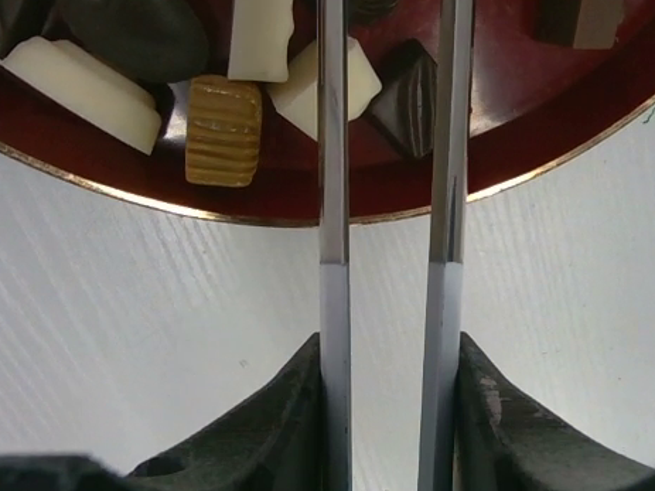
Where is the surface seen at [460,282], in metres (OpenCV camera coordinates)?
(0.025, 0.007, 0.113)

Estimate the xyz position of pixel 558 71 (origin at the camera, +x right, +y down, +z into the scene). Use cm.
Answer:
(7.2, -5.5, 18.6)

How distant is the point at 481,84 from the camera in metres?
0.186

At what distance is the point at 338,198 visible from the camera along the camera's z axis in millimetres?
117

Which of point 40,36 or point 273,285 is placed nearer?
point 40,36

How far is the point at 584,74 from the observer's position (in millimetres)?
185

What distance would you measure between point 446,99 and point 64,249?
0.138 meters

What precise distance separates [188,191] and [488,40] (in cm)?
9.8

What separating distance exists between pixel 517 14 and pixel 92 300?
0.531 ft

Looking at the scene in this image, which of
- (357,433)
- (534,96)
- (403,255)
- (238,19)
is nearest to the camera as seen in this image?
(238,19)

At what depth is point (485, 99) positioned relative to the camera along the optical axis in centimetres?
18.8

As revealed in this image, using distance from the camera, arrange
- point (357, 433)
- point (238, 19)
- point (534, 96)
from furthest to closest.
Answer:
point (357, 433) > point (534, 96) > point (238, 19)

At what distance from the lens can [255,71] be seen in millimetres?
163

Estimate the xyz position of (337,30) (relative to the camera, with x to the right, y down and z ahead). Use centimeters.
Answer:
(0.2, -4.1, 11.8)

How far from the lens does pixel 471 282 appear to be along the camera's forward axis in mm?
218

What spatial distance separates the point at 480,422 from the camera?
8.8 centimetres

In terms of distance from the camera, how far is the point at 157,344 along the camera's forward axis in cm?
21.7

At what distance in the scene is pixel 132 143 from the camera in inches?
6.53

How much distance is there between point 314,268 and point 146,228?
0.055 m

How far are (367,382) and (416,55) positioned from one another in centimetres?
12.1

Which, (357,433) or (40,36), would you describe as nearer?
(40,36)

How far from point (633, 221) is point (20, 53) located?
7.77 inches

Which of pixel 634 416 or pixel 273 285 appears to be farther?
pixel 634 416
